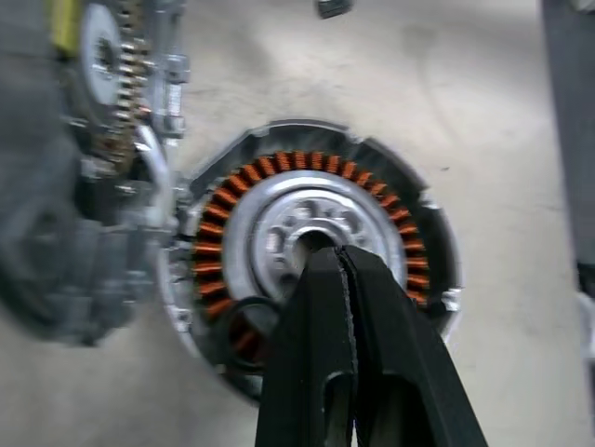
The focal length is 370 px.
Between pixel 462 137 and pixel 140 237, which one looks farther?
pixel 462 137

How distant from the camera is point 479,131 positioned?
19.9 centimetres

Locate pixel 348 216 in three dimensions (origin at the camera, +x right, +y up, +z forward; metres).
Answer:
(0.018, 0.004, 0.130)

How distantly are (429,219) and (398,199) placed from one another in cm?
1.3

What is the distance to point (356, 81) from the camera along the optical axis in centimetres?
18.9

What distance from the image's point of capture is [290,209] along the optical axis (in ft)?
0.412

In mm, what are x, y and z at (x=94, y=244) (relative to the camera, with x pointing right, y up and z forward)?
(-39, -3, 71)

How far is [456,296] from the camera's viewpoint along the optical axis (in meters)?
0.125

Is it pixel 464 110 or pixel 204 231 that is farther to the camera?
pixel 464 110

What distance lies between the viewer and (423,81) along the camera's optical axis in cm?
20.2

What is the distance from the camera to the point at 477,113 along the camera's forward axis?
0.670 feet

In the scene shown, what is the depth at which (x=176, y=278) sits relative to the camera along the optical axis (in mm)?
105

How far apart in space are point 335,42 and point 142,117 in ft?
0.456

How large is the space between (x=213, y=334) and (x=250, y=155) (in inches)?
2.40

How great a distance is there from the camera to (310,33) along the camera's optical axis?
0.628 ft

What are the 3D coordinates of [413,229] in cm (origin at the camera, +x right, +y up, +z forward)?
(4.2, -0.1, 13.5)

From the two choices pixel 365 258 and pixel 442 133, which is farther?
pixel 442 133

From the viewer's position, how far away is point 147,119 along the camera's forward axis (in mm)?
92

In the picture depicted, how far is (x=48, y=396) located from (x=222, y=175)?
0.082m

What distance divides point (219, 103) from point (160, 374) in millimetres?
111

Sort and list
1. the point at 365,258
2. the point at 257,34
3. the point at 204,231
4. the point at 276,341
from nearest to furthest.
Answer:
1. the point at 276,341
2. the point at 365,258
3. the point at 204,231
4. the point at 257,34

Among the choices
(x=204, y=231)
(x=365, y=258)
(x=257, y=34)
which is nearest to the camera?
(x=365, y=258)

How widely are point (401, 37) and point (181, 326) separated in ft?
0.649
